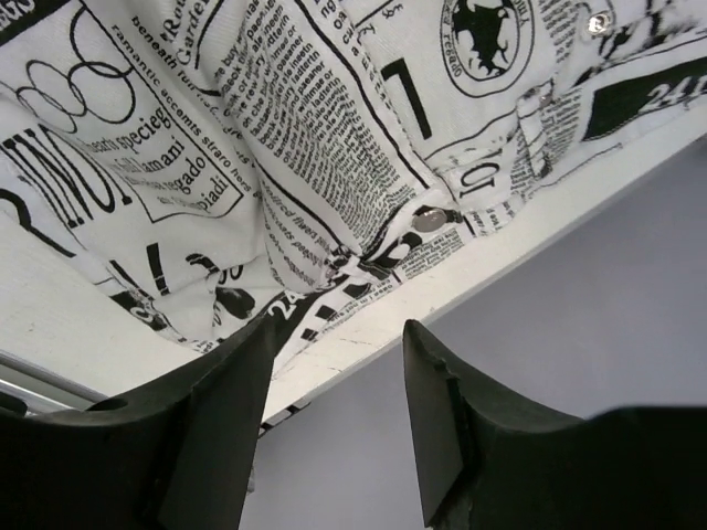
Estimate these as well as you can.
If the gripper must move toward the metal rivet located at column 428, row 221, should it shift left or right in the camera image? right
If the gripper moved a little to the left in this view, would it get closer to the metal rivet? no
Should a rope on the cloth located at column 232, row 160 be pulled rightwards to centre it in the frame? yes
